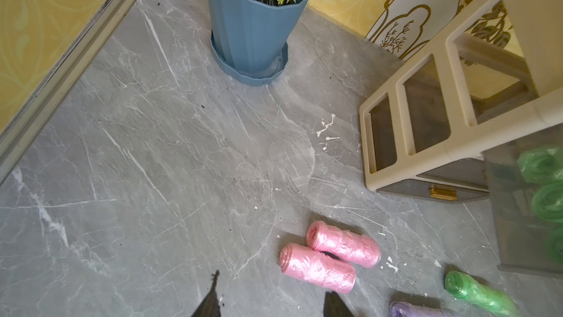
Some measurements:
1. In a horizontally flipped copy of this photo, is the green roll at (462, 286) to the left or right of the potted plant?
left
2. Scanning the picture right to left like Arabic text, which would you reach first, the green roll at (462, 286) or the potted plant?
the green roll
